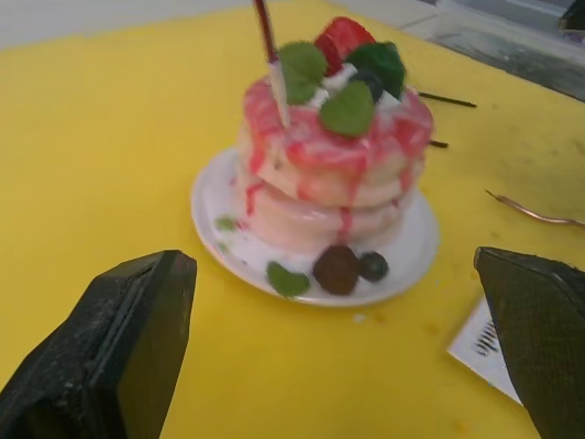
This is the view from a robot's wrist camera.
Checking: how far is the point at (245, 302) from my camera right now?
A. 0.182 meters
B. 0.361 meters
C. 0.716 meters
A
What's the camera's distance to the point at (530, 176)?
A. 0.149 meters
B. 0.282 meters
B
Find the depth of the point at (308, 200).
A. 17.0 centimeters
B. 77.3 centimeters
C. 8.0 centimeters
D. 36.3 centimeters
A
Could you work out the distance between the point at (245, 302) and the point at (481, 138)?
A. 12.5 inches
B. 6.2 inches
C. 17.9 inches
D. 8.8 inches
D
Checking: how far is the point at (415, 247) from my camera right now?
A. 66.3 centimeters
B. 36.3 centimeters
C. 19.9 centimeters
C
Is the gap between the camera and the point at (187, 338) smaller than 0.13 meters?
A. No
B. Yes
B
